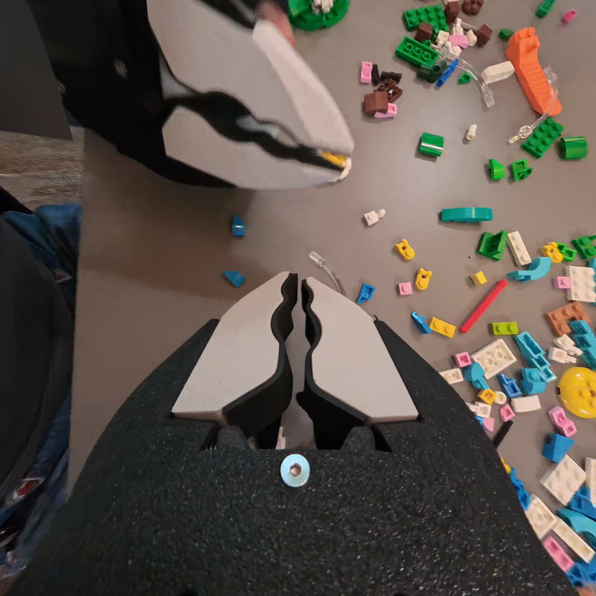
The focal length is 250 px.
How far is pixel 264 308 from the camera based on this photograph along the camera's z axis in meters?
0.100

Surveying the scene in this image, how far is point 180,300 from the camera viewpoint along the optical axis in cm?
17.0

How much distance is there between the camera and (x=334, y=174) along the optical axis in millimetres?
121

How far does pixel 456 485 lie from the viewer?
0.167ft

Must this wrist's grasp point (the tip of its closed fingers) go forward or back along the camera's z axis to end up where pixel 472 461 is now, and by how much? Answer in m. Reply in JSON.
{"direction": "back", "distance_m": 0.088}

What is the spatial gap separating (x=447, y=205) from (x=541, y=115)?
11.0 cm

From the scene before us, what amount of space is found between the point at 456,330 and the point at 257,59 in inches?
7.15

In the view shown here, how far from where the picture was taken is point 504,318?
171mm

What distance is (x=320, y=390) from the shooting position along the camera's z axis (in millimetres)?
69

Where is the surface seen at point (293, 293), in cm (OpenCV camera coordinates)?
(-0.2, -0.2, 11.9)

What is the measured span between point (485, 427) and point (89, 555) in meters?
0.195

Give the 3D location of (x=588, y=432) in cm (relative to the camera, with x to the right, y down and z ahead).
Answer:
(18.6, 8.6, 16.0)

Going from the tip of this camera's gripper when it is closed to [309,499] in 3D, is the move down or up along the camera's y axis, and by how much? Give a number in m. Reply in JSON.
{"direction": "down", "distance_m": 0.047}

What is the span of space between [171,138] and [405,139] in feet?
0.541

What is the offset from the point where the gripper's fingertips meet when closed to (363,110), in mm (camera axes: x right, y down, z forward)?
(51, -136, 52)

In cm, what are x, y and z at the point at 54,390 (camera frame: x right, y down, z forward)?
(-22.0, 8.4, 22.6)

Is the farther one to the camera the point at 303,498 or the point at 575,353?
the point at 575,353

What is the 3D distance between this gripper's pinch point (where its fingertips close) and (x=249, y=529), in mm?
113

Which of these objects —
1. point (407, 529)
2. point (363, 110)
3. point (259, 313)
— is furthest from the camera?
point (363, 110)

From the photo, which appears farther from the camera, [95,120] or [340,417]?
[95,120]

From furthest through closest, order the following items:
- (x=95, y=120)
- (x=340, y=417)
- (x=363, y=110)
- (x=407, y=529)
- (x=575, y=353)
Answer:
1. (x=363, y=110)
2. (x=575, y=353)
3. (x=95, y=120)
4. (x=340, y=417)
5. (x=407, y=529)

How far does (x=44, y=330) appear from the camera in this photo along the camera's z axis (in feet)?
0.724

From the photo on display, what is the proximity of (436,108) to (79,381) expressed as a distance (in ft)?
1.056

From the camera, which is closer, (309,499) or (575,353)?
(309,499)

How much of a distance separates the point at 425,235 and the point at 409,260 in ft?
0.073

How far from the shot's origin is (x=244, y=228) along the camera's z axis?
0.175 m

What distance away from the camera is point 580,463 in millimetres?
157
